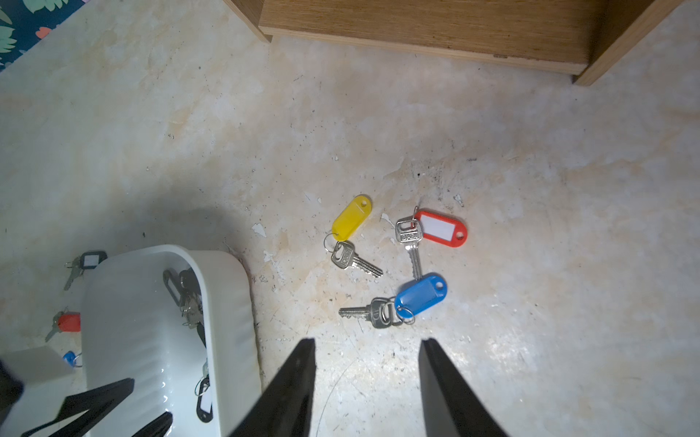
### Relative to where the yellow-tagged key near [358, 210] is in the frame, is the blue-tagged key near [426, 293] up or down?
down

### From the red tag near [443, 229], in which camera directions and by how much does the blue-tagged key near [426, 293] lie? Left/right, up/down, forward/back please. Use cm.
left by 1.5 cm, then down by 5.2 cm, then back by 0.1 cm

